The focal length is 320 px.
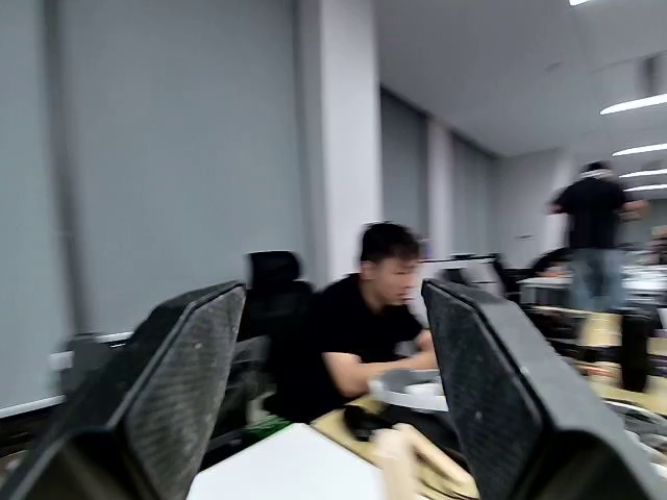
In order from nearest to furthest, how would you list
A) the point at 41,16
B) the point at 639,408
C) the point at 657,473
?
the point at 657,473 → the point at 639,408 → the point at 41,16

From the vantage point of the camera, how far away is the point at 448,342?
8.1 centimetres

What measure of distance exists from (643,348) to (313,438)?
88.9 centimetres

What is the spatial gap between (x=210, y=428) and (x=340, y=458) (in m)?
0.561

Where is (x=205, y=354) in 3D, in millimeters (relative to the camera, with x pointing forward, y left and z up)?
(76, 30, -21)

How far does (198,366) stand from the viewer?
7.3 centimetres

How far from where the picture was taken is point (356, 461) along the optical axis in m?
0.549

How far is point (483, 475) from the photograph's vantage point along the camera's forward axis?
0.218 feet

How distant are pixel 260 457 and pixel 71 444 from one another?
0.603 meters

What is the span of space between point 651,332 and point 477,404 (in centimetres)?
111.1

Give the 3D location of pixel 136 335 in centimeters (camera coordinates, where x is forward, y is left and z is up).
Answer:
(6.7, 4.2, -1.4)

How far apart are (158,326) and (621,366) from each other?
116.6 cm

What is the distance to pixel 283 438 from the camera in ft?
2.020

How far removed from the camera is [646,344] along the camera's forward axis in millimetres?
818

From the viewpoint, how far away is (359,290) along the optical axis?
101.0cm

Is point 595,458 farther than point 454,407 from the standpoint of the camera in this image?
No

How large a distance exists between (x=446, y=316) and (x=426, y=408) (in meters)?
0.659

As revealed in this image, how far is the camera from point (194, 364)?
0.232ft

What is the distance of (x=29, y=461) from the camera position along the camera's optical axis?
4.4 cm

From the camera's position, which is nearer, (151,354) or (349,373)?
(151,354)

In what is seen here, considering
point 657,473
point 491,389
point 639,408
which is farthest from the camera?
point 639,408

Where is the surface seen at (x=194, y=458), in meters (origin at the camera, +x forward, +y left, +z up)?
(0.071, 0.031, -0.043)
